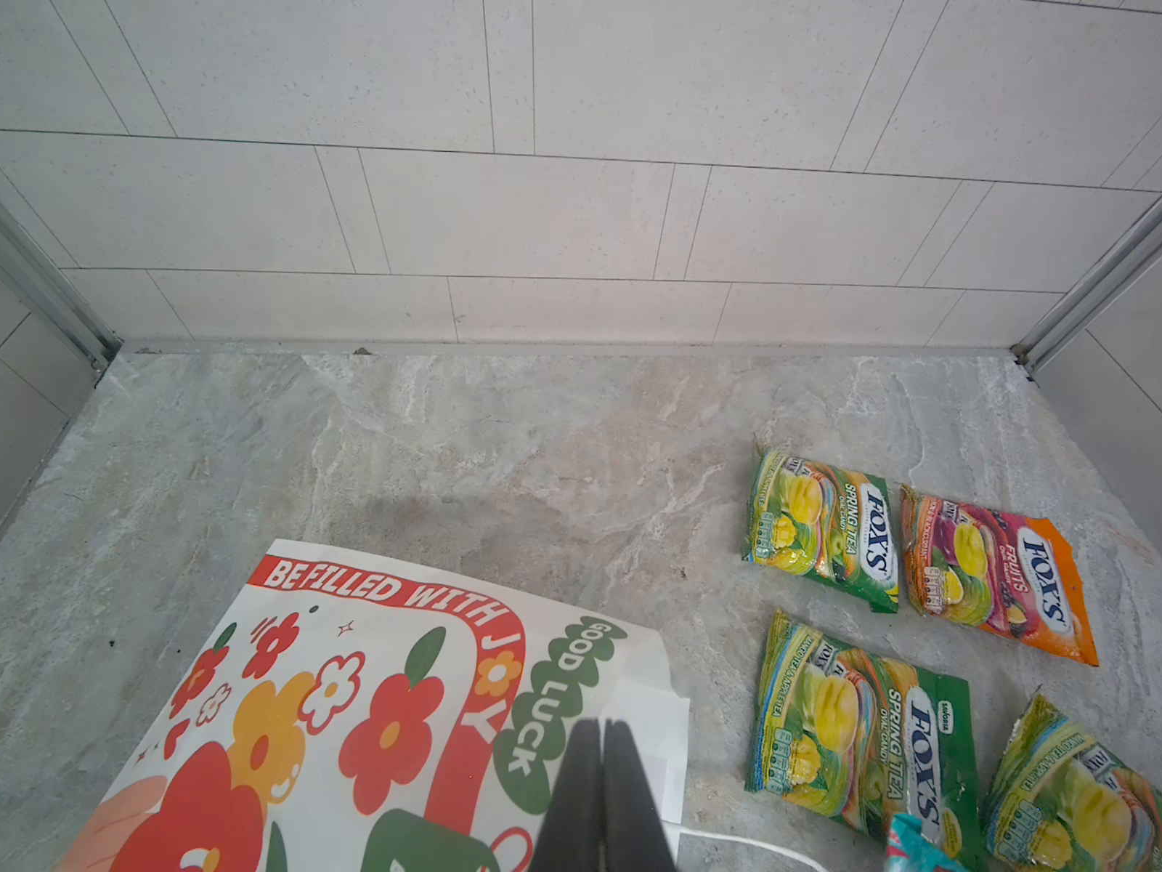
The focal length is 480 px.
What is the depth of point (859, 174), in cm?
49.5
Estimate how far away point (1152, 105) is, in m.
0.46
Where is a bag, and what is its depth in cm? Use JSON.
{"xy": [820, 510], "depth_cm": 45.7}
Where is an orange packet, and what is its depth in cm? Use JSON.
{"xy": [990, 564], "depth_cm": 44.1}
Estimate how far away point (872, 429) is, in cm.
56.7
